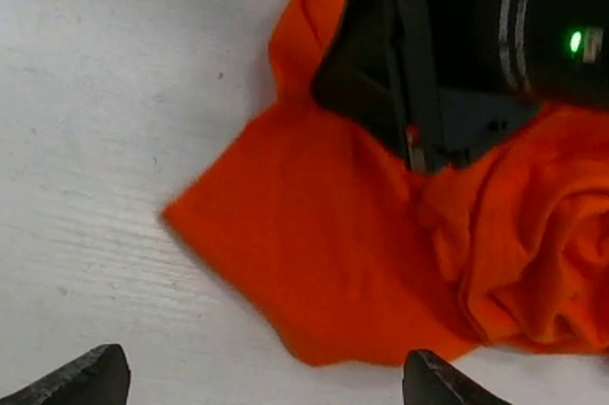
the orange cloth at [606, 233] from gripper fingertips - 23.8 centimeters
